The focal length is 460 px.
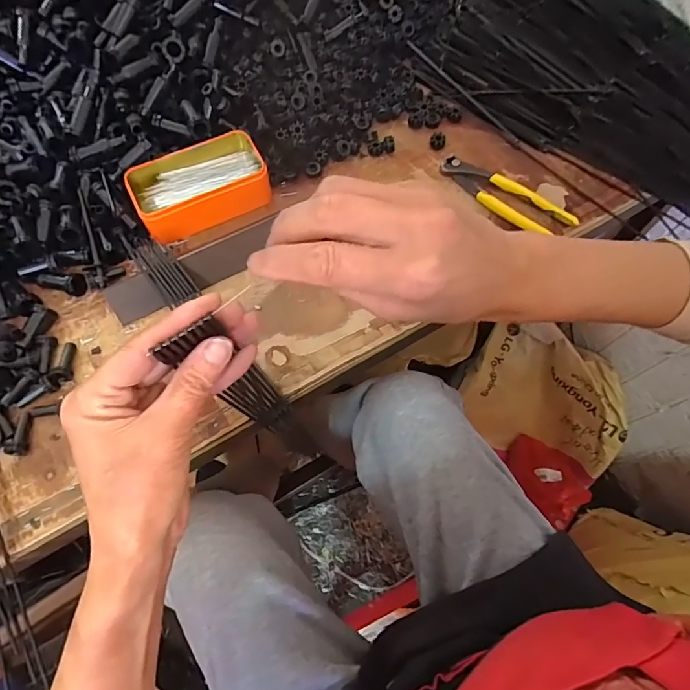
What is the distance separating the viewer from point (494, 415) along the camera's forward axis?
1.091 meters

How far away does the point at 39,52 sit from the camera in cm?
53.0

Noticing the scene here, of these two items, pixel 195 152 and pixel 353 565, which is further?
pixel 353 565

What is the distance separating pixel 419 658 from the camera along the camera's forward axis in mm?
471

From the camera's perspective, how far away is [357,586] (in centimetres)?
102.4

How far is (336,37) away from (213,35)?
0.167 meters

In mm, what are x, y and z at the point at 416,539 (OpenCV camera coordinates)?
(78, 213, 506)

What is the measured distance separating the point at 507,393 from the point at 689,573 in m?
0.446

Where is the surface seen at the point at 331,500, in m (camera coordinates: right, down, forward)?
(-0.032, 0.370, 1.098)

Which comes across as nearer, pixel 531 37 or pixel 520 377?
pixel 531 37

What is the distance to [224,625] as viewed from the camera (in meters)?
0.414

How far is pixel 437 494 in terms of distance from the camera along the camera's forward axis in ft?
1.574

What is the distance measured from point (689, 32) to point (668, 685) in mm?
636

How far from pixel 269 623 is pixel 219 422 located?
0.189 meters

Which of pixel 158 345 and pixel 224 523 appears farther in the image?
pixel 224 523

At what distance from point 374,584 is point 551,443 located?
517 mm

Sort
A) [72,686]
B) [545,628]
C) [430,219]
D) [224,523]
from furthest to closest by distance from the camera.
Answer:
[224,523] → [545,628] → [72,686] → [430,219]

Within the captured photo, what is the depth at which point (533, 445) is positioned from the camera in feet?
3.447

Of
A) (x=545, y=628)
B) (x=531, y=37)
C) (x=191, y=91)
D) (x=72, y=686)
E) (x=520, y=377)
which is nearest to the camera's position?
(x=72, y=686)

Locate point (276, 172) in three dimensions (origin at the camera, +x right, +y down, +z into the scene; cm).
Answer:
(-8.0, -20.1, 53.9)

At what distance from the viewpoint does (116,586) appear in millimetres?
226

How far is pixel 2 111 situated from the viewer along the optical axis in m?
0.530

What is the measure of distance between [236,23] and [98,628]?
631 mm
